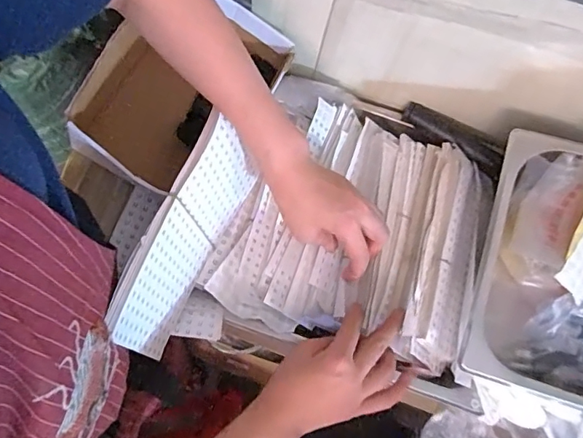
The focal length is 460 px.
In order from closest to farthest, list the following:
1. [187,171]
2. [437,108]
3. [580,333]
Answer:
1. [187,171]
2. [580,333]
3. [437,108]

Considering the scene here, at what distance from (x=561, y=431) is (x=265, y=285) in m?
0.40

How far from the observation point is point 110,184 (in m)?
0.50

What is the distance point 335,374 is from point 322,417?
50mm

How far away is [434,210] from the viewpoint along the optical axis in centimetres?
54.1

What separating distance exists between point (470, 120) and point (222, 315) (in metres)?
0.39

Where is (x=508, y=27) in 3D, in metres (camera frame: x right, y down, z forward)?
(0.204, -0.181, 0.456)

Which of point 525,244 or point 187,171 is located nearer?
point 187,171

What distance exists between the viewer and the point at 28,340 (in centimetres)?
24.1

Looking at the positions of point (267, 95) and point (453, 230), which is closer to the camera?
point (267, 95)

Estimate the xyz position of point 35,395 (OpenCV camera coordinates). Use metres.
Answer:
(-0.147, 0.101, 0.256)

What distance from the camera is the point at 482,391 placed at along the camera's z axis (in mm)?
528

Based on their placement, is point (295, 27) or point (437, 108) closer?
point (295, 27)

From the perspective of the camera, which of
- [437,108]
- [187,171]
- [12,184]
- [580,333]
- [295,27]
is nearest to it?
[12,184]

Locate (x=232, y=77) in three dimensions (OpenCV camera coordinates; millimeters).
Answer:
(-54, -127, 414)

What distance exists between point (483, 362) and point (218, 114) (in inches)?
13.87

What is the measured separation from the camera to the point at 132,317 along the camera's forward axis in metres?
0.39

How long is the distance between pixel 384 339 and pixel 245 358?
37.1cm

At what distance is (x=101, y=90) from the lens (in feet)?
1.66

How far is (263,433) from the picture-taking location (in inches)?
16.01

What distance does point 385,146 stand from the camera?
1.924 ft

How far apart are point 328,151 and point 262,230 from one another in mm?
131

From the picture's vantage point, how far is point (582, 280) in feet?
1.49
